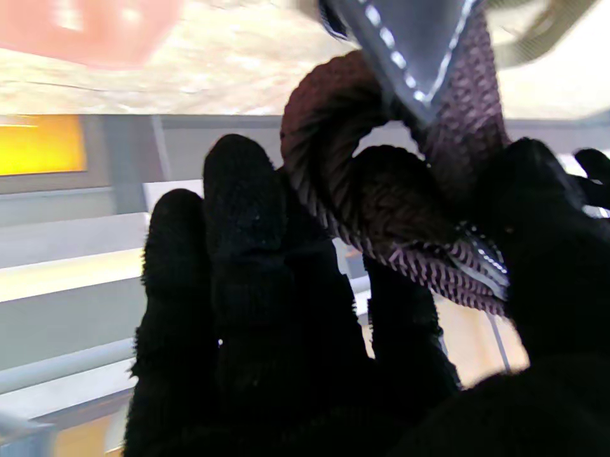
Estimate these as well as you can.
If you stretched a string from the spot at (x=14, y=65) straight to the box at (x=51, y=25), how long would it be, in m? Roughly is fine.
My estimate is 0.06 m.
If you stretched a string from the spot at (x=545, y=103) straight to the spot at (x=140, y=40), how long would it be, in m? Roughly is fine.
My estimate is 0.70 m.
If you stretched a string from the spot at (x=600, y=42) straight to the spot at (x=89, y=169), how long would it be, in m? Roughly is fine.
My estimate is 0.64 m.
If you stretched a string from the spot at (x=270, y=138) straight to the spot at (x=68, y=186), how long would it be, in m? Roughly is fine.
My estimate is 0.23 m.
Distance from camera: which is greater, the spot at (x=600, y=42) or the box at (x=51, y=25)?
The more distant is the spot at (x=600, y=42).
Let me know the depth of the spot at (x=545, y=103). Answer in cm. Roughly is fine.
Depth: 64 cm.
